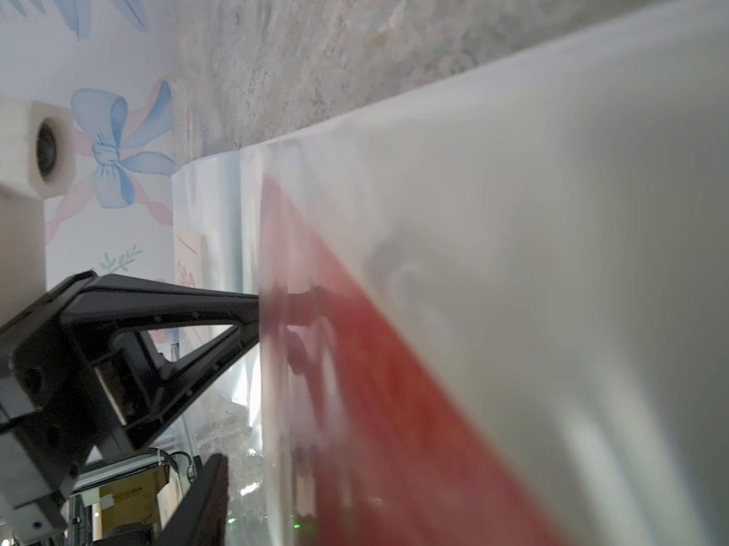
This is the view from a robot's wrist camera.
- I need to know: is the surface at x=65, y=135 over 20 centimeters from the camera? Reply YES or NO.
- NO
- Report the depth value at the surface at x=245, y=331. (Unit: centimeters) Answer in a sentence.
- In camera coordinates, the surface at x=245, y=331 has a depth of 14.9 centimeters.
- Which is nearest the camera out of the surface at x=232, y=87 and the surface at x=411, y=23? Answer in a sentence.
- Depth-wise, of the surface at x=232, y=87 and the surface at x=411, y=23, the nearer is the surface at x=411, y=23.
